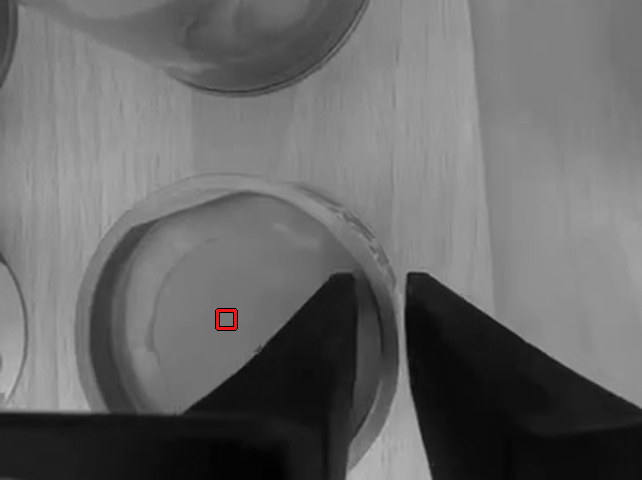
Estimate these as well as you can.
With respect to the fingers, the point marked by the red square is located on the left.
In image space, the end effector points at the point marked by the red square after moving down.
